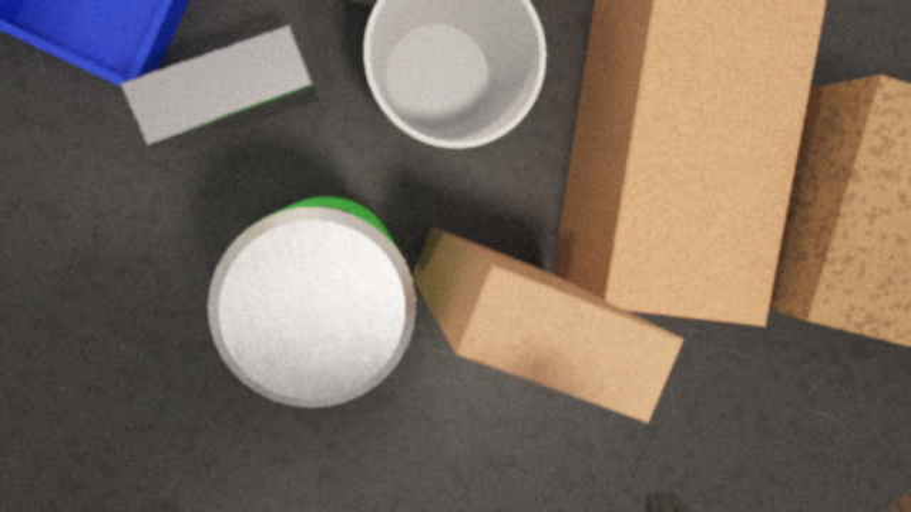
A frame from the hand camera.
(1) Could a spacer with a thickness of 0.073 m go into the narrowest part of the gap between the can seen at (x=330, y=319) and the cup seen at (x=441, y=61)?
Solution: No
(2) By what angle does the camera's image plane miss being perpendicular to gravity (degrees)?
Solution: About 11°
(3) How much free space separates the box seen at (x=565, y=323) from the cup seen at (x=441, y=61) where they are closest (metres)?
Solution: About 0.037 m
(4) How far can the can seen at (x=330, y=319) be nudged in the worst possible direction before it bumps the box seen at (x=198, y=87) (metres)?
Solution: About 0.042 m
